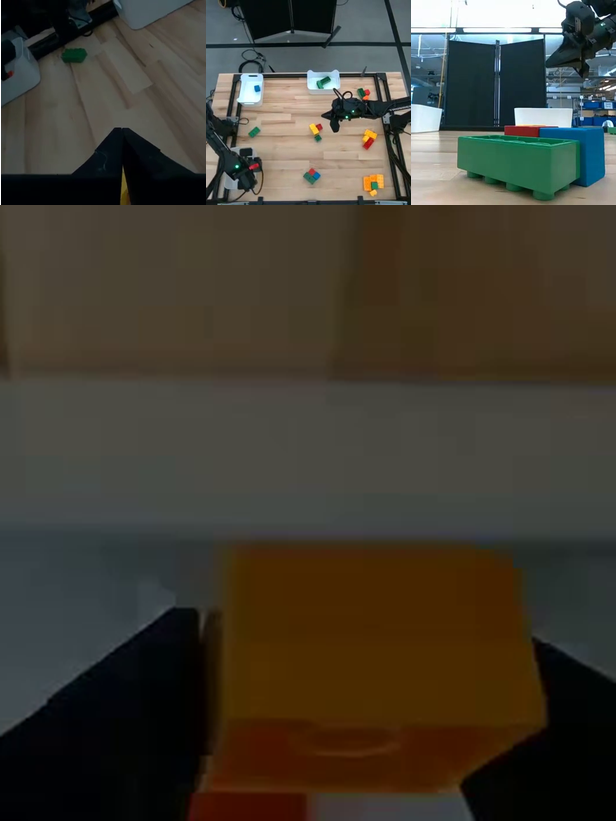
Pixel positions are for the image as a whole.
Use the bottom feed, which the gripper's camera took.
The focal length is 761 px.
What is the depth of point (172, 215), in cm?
10.4
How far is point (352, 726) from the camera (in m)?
0.07
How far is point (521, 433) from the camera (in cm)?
11.4
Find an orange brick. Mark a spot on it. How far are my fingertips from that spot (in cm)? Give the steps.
Where the fingertips would meet: at (326, 641), depth ~ 11.0 cm
Orange brick: at (373, 662), depth ~ 7.3 cm
Ahead = object depth - fingertip depth = 7.3 - 11.0 = -3.7 cm
Right of the fingertips ~ 0.1 cm
Down from the fingertips ~ -0.4 cm
Total distance = sqrt(ahead**2 + right**2 + down**2) = sqrt((-3.7)**2 + 0.1**2 + (-0.4)**2) = 3.7 cm
